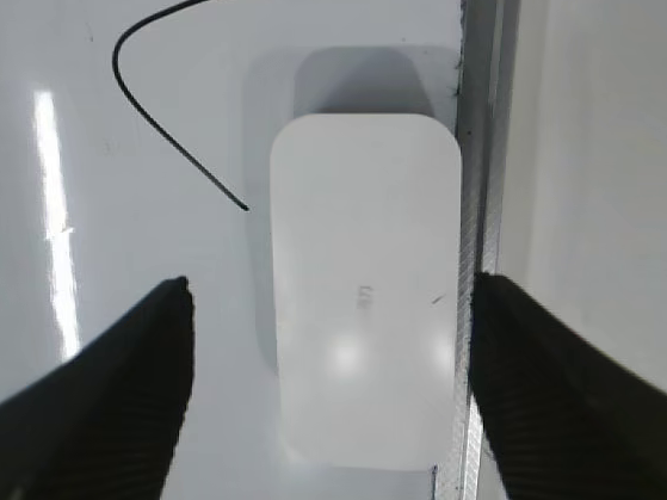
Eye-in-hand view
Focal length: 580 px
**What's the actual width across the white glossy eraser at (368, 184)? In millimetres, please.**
60 millimetres.

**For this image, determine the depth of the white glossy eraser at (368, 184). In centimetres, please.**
18.2 centimetres.

